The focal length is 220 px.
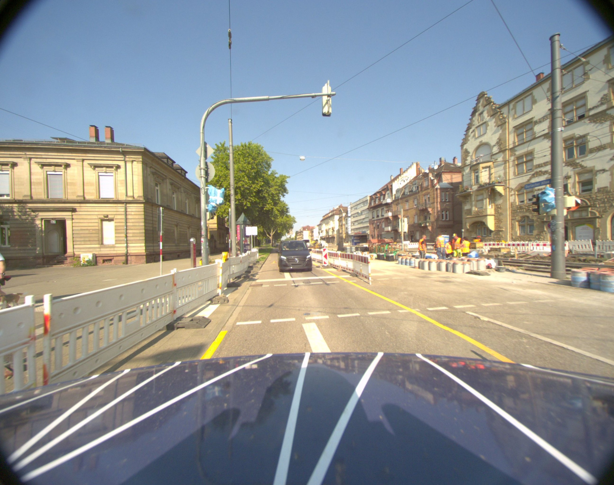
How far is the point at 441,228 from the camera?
39684 millimetres

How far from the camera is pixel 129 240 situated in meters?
18.1

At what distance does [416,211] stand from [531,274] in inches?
1496

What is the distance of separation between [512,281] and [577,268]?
23.1ft

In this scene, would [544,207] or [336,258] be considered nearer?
[544,207]

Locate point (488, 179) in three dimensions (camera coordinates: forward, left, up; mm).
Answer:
(29152, -24359, 8849)

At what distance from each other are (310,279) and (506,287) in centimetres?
740

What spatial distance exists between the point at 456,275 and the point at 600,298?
4.05m

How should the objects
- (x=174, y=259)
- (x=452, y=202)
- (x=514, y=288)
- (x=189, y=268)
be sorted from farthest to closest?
(x=452, y=202), (x=174, y=259), (x=189, y=268), (x=514, y=288)

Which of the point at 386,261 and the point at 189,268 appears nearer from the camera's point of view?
the point at 189,268

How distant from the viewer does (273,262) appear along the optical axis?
20.4 metres

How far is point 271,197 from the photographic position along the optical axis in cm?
3202

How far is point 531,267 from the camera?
42.8 ft

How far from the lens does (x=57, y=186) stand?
17606mm

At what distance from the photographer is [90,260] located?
17.3m

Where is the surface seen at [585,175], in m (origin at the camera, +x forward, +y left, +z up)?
(20.61, -26.49, 6.67)

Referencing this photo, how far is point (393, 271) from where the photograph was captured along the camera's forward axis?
12.1m

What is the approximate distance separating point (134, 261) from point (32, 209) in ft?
26.7

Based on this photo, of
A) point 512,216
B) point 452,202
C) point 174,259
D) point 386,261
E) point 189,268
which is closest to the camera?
point 189,268

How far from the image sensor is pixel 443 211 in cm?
3924

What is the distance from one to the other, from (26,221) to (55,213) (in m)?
2.19

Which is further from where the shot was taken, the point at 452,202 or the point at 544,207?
the point at 452,202

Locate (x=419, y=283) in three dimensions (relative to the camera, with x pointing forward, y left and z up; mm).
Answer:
(8682, -4475, -1533)
